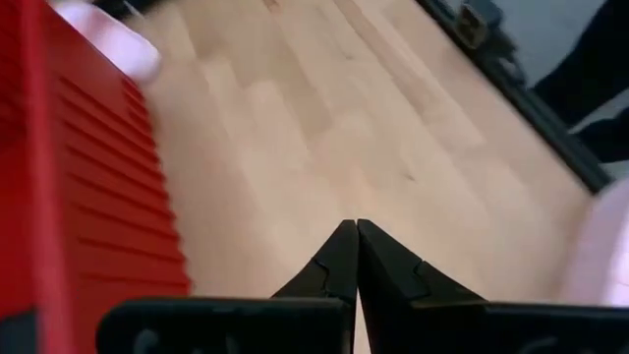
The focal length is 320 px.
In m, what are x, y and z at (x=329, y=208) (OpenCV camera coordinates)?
(0.015, 0.035, 0.387)

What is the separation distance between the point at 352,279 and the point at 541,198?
1.182ft

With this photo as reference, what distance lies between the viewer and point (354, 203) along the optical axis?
38.3 centimetres

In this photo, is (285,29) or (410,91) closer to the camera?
(410,91)

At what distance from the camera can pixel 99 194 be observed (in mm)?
292

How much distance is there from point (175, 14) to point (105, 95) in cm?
26.7

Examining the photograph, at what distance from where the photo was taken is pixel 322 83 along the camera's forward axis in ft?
1.487

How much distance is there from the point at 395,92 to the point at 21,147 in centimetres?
60.9

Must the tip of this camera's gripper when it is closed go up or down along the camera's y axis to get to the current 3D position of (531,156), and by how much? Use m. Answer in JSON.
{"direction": "up", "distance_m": 0.046}

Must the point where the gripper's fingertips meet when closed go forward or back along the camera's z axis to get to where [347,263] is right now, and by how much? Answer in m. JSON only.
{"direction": "back", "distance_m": 0.037}

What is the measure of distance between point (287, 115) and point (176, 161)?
0.579ft

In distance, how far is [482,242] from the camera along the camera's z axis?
337 millimetres

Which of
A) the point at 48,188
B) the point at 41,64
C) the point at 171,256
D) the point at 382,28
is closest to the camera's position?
the point at 48,188

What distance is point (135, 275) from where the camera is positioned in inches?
11.49

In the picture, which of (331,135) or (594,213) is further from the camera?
(331,135)

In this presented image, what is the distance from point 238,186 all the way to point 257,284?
0.429ft

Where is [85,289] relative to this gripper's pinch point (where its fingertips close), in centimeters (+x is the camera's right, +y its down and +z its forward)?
(-17.3, 5.7, 11.1)

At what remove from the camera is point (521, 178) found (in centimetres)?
35.1

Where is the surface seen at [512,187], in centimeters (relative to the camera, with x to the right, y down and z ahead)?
(21.6, 0.8, 34.9)

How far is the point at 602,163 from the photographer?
0.333 m

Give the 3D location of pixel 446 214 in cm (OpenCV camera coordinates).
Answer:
(14.4, 3.9, 35.4)

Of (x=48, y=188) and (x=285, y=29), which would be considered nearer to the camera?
(x=48, y=188)

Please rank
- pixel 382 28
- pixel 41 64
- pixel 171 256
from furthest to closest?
pixel 382 28 > pixel 171 256 > pixel 41 64

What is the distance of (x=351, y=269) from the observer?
0.070m

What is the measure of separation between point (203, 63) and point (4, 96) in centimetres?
28.4

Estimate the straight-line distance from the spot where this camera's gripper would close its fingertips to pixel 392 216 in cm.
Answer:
27.0

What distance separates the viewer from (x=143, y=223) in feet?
1.138
